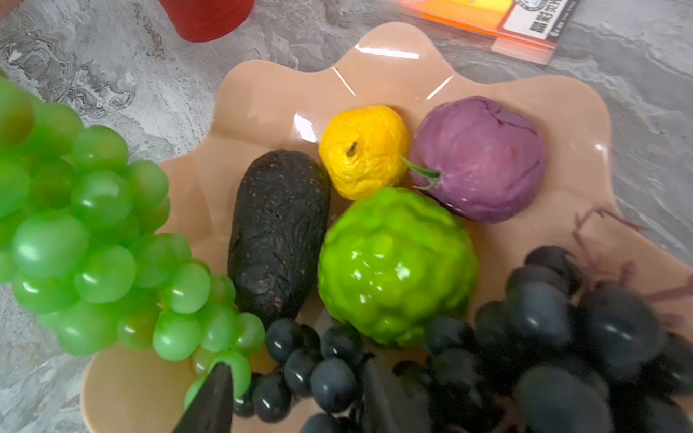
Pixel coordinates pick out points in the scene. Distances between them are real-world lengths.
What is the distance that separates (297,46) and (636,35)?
0.246m

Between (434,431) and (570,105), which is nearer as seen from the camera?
(434,431)

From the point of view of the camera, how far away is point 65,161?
10.1 cm

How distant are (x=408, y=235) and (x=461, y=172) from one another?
0.119 feet

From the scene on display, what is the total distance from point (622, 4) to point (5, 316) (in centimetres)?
50.1

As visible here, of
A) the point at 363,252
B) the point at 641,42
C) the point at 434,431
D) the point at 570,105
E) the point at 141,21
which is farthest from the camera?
the point at 141,21

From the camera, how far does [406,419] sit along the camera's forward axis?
3.08 inches

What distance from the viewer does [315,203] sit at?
0.177 m

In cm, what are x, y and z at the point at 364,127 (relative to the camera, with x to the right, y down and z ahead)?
(0.8, -4.3, 18.0)

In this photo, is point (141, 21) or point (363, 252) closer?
point (363, 252)

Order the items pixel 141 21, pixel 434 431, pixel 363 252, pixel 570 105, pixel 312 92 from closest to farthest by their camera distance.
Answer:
pixel 434 431
pixel 363 252
pixel 570 105
pixel 312 92
pixel 141 21

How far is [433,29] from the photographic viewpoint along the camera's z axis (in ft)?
0.942

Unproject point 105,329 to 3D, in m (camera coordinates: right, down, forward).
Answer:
(-0.080, 0.035, 0.110)

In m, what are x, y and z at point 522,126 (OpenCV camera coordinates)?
(0.074, -0.037, 0.160)

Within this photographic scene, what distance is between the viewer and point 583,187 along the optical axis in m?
0.171

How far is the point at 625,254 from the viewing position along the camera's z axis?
154 millimetres

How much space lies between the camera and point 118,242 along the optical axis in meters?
0.109

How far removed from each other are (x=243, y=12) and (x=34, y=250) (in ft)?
1.015

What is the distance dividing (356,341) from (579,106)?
0.139m

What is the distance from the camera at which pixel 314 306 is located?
0.196 m

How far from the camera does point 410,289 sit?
14.2cm

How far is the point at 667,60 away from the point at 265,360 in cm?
30.3

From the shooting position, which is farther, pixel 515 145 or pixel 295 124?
pixel 295 124
